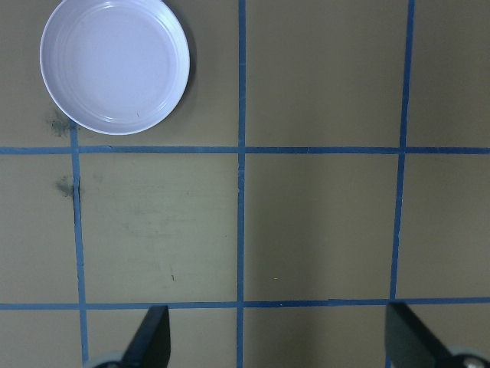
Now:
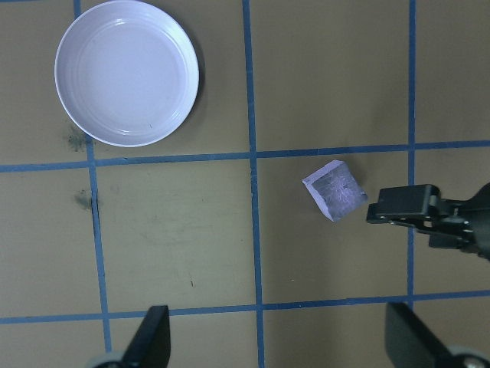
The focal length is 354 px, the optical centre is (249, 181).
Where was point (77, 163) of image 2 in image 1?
[60, 149]
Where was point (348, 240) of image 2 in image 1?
[334, 241]
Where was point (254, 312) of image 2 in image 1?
[235, 309]
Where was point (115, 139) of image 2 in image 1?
[100, 126]
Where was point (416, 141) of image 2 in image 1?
[407, 145]
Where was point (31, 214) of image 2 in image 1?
[10, 199]
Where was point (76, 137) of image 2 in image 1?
[59, 122]
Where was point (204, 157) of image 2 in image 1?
[192, 149]
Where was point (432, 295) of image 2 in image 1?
[414, 300]
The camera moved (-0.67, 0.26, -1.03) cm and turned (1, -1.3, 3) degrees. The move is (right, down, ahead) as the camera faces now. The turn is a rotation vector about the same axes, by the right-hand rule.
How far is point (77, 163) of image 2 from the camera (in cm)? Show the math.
Same point in image 1: (60, 149)
Lens distortion: small
Without the rotation = (60, 149) rotated by (-1, 1.3, -3) degrees = (69, 165)
Parallax in x = 69 − 77 = -8 px, too small to triangulate
Depth ≈ 52.4 cm
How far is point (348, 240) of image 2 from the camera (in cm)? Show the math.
Same point in image 1: (334, 241)
Lens distortion: small
Without the rotation = (334, 241) rotated by (-1, 1.3, -3) degrees = (346, 243)
Parallax in y = 243 − 240 = 3 px, too small to triangulate
Depth ≈ 54.7 cm
